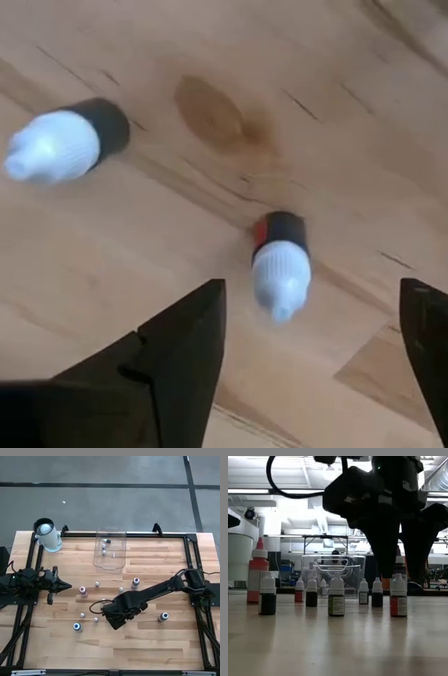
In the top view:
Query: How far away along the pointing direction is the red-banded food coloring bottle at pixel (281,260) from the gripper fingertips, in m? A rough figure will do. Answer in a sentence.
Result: The along-axis distance from the fingertips to the red-banded food coloring bottle at pixel (281,260) works out to 0.01 m.
